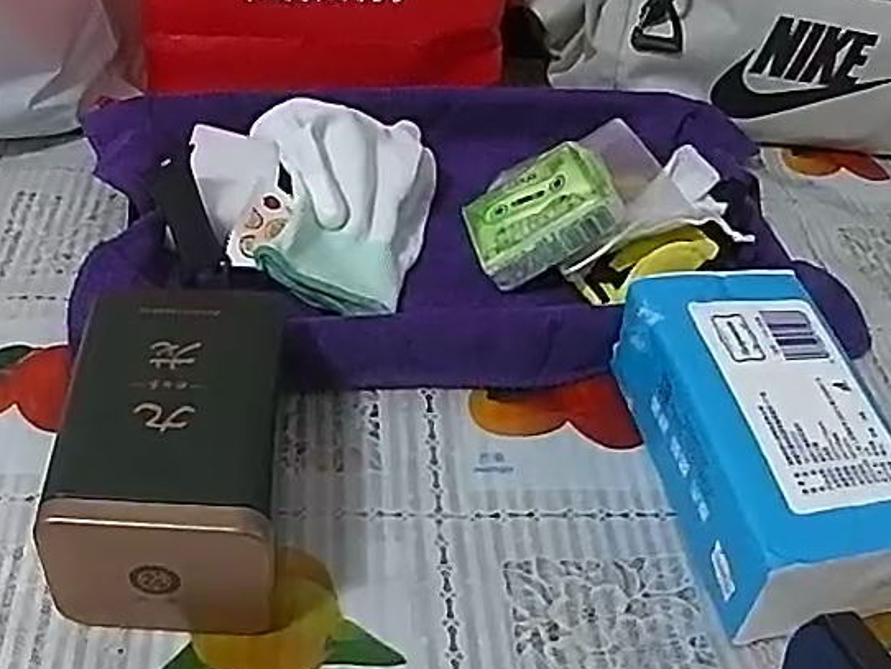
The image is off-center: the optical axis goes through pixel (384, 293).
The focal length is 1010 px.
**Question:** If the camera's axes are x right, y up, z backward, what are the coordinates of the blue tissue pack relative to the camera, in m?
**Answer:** 0.154, -0.041, -0.363

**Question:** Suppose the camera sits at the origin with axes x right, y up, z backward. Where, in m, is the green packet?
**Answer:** 0.080, 0.055, -0.485

